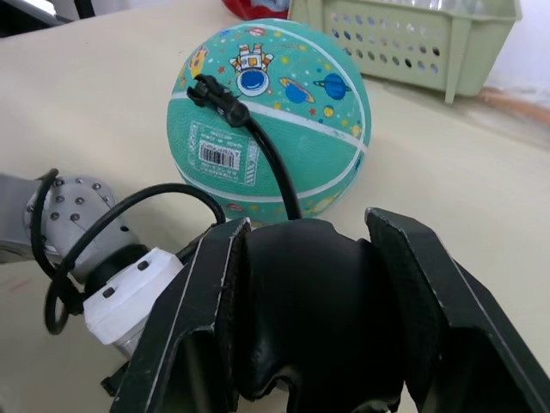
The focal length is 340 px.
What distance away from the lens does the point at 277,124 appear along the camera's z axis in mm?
217

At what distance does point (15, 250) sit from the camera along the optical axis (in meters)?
0.213

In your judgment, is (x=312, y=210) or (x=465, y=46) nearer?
(x=312, y=210)

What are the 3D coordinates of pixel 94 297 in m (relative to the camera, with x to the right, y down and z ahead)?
(-0.092, 0.048, 0.168)

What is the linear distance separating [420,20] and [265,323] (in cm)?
49.1

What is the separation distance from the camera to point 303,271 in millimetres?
75

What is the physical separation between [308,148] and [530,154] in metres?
0.339

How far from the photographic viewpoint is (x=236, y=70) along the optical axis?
0.730 feet

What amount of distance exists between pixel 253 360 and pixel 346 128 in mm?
198

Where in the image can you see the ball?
[271, 129]

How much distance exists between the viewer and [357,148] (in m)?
0.249

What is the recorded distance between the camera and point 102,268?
0.686 ft

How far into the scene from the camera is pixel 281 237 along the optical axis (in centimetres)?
8.3

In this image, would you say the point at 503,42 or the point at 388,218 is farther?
the point at 503,42

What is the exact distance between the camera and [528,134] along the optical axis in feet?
1.416

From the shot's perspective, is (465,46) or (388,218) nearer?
(388,218)

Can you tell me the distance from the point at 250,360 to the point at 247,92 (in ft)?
0.604

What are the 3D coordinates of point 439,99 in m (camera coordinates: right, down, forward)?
(0.238, -0.151, 0.485)
